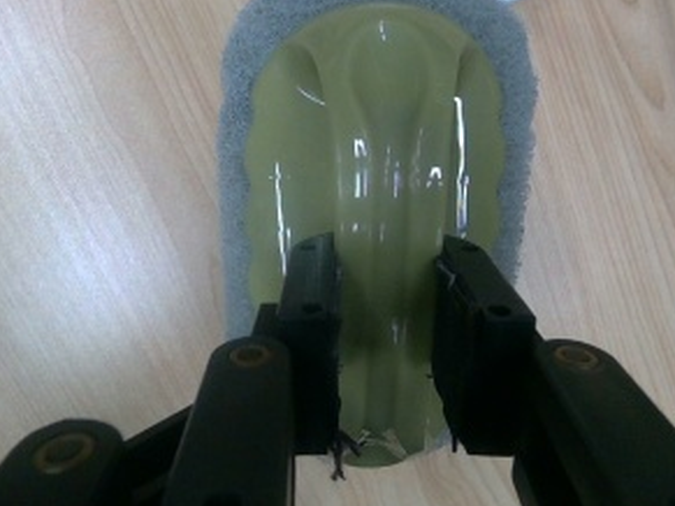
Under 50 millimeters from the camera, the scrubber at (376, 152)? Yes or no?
no
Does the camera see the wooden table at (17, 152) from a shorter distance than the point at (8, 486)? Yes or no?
no
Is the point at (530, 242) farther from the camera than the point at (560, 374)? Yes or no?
yes
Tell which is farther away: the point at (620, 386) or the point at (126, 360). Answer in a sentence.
Of the point at (620, 386) and the point at (126, 360), the one farther from the camera is the point at (126, 360).
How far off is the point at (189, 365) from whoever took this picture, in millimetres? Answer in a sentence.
From where the picture was taken, the point at (189, 365) is about 218 millimeters away.
